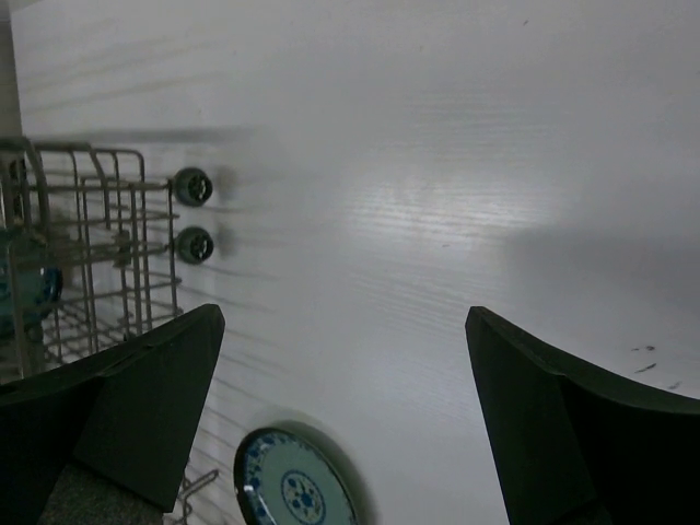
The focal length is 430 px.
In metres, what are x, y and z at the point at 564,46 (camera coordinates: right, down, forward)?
(0.110, -0.114, 0.227)

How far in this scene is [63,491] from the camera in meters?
0.072

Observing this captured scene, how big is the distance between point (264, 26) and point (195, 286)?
25.3 cm

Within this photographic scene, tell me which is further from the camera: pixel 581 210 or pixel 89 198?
pixel 89 198

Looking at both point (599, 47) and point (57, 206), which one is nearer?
point (599, 47)

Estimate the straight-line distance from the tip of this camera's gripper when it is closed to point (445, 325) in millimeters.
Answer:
155

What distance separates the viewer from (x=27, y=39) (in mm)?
579

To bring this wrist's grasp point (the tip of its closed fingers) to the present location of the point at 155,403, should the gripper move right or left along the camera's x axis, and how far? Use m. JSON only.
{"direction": "left", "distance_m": 0.043}

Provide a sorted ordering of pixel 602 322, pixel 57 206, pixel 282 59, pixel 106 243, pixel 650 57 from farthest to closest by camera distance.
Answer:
1. pixel 57 206
2. pixel 106 243
3. pixel 282 59
4. pixel 602 322
5. pixel 650 57

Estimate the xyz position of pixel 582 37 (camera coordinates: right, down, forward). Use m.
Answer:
(0.117, -0.116, 0.222)

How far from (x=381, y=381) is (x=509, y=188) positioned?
0.168 m

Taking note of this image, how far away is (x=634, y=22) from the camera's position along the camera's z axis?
0.209m

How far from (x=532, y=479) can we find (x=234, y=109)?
364mm

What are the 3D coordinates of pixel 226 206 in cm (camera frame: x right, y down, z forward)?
(-12.3, -4.9, 39.6)

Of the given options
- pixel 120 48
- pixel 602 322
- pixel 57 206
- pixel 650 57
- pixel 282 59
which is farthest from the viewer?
pixel 57 206

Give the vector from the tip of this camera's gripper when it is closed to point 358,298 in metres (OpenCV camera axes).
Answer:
(0.005, 0.010, 0.177)

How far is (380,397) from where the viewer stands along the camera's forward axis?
1.075ft

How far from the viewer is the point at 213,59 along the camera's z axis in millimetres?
381

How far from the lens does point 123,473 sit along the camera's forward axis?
8.8 cm

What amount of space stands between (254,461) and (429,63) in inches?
14.98

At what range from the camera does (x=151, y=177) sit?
1.504 feet

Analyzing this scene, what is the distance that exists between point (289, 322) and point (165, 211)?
19.4 centimetres

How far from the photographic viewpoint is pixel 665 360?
0.221m

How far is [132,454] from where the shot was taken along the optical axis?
0.092 metres

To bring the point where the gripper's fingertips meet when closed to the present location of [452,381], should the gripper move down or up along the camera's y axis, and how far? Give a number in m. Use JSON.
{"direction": "down", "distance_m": 0.064}

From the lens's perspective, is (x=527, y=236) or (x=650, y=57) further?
(x=527, y=236)

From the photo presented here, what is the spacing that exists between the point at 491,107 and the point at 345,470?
301 mm
